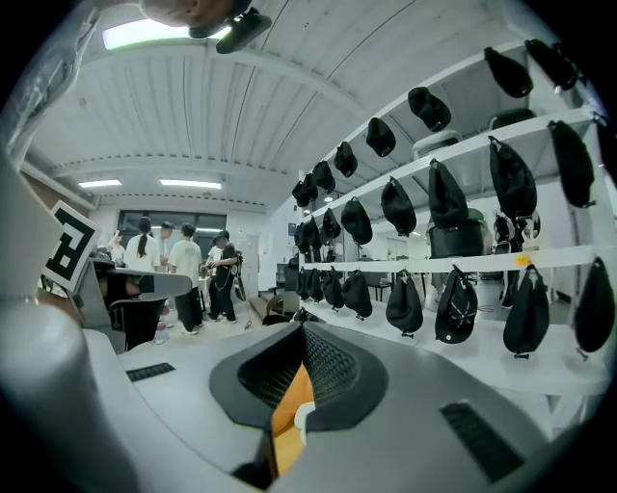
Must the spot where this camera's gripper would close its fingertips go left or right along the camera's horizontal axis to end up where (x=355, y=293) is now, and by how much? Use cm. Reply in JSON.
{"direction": "right", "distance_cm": 25.7}

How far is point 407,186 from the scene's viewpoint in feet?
2.053

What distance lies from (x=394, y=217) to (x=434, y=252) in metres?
0.314

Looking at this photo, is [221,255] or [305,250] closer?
[305,250]

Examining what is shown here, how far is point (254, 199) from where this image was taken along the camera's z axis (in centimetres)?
406.8

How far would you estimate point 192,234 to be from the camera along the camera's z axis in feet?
5.992

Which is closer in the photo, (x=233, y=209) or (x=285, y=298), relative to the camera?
(x=285, y=298)

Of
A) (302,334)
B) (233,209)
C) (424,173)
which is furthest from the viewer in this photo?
(233,209)

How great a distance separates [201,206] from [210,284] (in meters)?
2.688

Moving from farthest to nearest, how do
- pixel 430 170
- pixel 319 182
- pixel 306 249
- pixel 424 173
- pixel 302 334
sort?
pixel 306 249, pixel 319 182, pixel 424 173, pixel 430 170, pixel 302 334

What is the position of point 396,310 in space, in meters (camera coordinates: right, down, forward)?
(0.367, 0.235, 0.494)

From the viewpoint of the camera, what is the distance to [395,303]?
0.500 metres

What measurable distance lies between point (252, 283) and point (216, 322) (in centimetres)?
162.1

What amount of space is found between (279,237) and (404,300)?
4.265m

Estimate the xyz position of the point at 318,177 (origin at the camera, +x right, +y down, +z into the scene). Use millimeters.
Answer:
(107, -525, 971)

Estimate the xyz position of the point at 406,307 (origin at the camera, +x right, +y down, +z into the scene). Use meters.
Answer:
(0.388, 0.214, 0.463)

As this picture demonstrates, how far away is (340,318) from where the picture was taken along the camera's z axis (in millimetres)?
897

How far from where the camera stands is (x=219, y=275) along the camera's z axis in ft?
6.932

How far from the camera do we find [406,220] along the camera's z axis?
49.9 centimetres

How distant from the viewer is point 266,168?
2651 millimetres

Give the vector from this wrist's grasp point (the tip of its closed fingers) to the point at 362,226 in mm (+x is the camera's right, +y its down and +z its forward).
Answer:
(302, -176, 594)

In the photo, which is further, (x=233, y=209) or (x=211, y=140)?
(x=233, y=209)

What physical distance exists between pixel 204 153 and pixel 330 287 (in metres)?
2.843

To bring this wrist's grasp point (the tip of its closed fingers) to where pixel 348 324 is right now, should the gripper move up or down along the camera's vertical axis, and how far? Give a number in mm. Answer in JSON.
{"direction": "down", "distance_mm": 388}

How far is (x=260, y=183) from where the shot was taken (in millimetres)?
3168

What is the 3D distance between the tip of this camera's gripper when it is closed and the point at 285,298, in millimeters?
1752

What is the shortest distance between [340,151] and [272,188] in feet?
9.719
